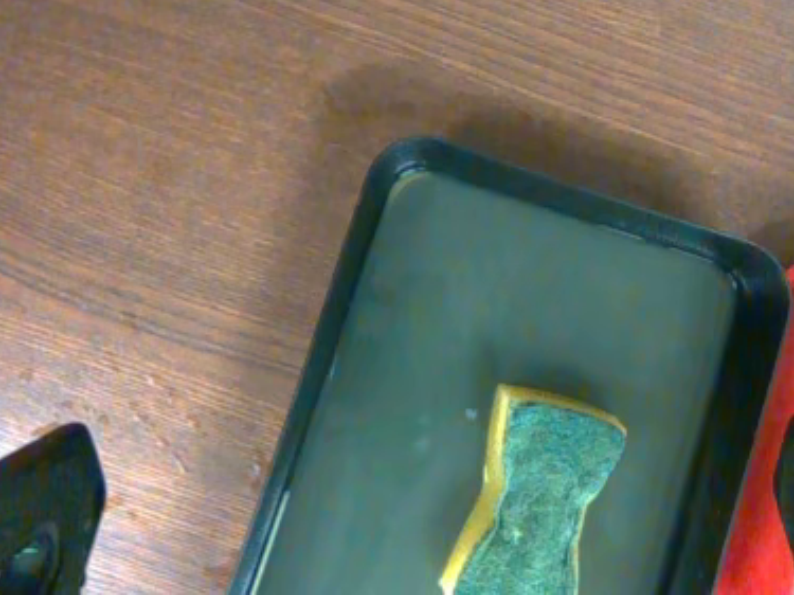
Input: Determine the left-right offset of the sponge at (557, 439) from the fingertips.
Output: 4.9 cm right or so.
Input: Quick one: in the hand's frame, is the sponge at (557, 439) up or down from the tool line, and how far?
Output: Go 14.3 cm down.
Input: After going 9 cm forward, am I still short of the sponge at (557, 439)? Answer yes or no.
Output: Yes
